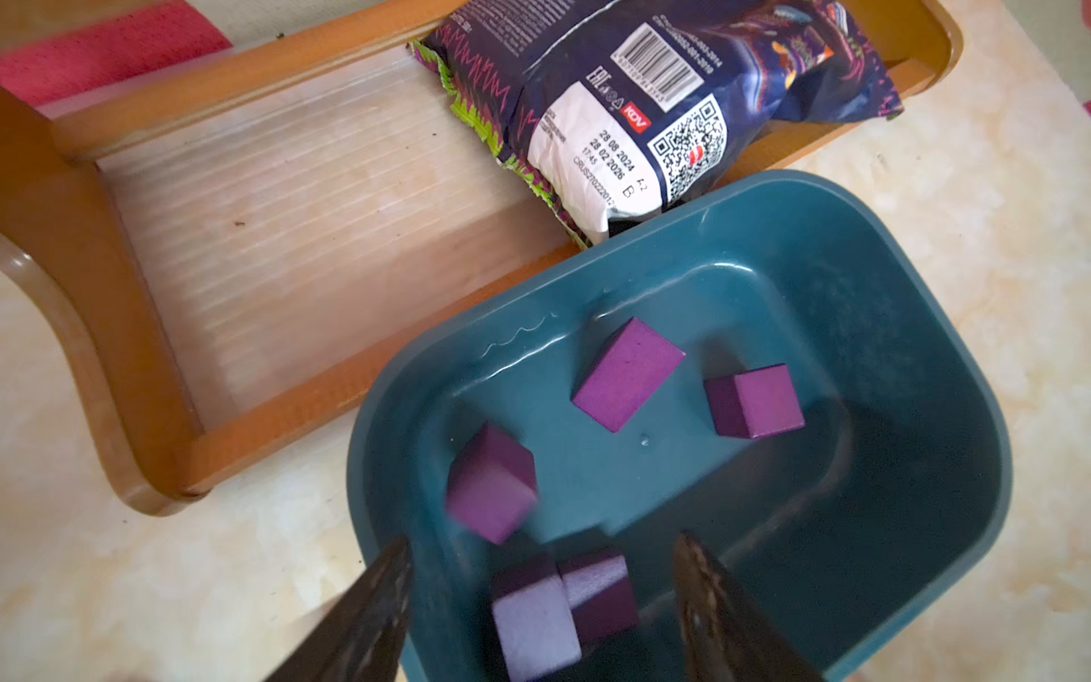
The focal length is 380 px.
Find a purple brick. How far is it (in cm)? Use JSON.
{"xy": [638, 361], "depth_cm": 17.9}
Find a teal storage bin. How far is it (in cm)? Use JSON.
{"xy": [850, 512], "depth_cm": 18.7}
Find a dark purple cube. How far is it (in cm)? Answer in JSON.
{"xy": [490, 479], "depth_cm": 16.3}
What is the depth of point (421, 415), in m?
0.186
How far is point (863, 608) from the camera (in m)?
0.143
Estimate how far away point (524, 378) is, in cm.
20.0
